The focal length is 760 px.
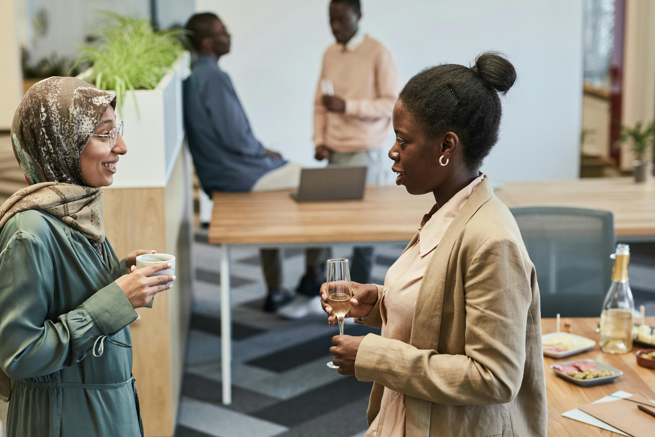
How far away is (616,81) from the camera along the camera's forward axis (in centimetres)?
793

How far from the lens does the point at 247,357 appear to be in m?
3.99

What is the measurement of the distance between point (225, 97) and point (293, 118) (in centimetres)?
261

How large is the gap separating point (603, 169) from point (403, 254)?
7.08 metres

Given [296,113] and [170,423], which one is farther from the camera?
[296,113]

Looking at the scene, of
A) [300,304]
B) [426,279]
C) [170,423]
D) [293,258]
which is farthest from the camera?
[293,258]

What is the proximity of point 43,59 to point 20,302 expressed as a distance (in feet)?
38.7

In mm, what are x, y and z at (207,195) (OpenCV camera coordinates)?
(-711, -134, 4476)

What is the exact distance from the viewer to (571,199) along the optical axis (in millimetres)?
3810

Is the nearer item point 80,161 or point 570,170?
point 80,161

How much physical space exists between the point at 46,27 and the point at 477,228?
40.1ft

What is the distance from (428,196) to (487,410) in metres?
2.78

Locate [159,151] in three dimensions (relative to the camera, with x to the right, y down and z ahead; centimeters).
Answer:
(-62, -25, 277)

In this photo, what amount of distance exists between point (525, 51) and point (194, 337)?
3.94 m

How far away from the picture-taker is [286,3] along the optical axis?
20.9 feet

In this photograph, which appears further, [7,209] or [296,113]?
[296,113]

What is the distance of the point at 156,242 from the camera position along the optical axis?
2.83 metres

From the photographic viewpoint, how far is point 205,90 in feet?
13.0

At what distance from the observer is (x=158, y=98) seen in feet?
8.97

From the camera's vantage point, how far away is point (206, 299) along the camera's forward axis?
4.87 m

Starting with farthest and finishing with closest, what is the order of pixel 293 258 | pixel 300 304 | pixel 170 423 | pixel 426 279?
pixel 293 258
pixel 300 304
pixel 170 423
pixel 426 279

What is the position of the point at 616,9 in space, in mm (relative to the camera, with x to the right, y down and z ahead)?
(2898, -2098, 7806)

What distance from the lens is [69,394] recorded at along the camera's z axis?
154 cm
